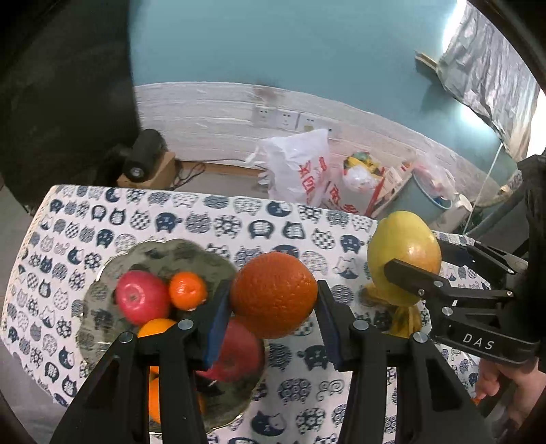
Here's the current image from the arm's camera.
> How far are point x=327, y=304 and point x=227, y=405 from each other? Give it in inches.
8.1 in
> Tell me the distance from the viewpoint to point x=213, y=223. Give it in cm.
30.7 cm
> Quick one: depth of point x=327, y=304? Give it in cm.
9.2 cm
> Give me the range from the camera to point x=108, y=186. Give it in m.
0.601 m
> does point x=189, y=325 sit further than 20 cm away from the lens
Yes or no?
No
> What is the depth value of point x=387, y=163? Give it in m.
0.774 m
